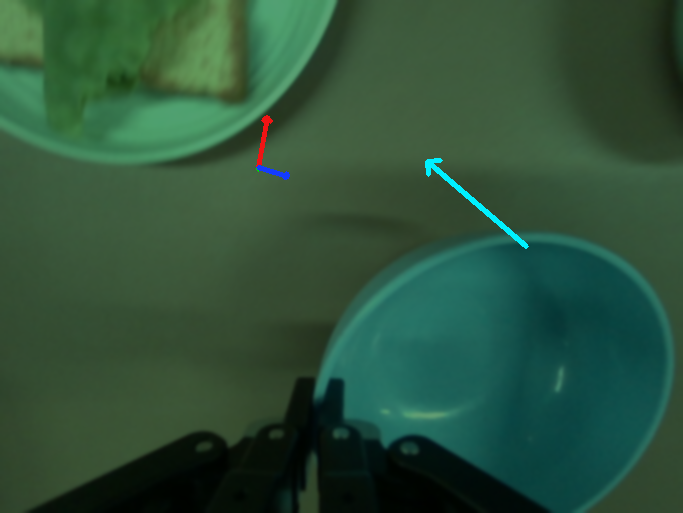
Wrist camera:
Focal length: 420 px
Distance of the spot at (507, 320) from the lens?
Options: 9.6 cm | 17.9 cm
17.9 cm
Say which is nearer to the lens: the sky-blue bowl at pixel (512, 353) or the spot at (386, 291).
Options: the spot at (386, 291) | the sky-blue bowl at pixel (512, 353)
the spot at (386, 291)
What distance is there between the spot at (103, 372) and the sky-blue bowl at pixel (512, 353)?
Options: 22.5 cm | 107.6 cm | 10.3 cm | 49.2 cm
22.5 cm
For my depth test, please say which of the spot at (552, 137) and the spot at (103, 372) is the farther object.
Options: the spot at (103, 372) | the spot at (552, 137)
the spot at (103, 372)
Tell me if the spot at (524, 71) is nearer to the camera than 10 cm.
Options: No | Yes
No
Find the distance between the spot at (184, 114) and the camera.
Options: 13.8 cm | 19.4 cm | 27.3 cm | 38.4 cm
19.4 cm
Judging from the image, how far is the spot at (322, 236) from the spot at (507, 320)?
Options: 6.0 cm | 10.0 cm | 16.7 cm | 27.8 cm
10.0 cm
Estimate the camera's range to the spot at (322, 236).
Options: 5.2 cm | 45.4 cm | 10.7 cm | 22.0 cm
22.0 cm
